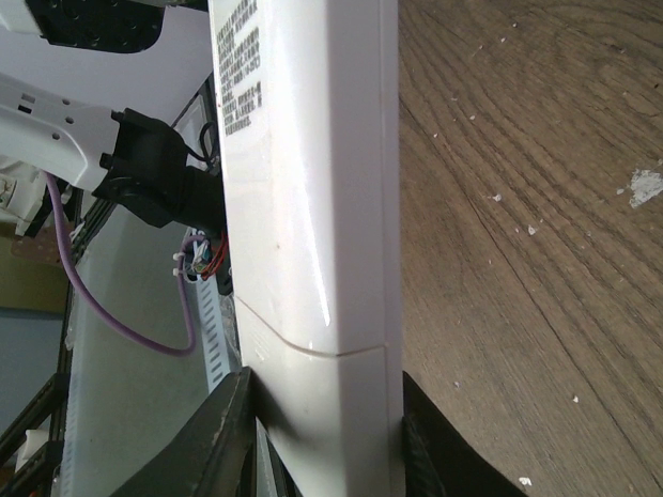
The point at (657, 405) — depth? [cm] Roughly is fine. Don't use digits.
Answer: nineteen centimetres
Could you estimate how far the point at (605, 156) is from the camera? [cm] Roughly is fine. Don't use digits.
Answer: twenty-three centimetres
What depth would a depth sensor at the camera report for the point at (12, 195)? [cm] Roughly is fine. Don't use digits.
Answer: one hundred twenty-five centimetres
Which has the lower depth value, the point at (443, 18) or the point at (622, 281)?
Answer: the point at (622, 281)
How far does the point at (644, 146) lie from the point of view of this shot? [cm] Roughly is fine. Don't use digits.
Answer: twenty-two centimetres
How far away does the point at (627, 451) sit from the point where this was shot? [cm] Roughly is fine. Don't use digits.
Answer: nineteen centimetres
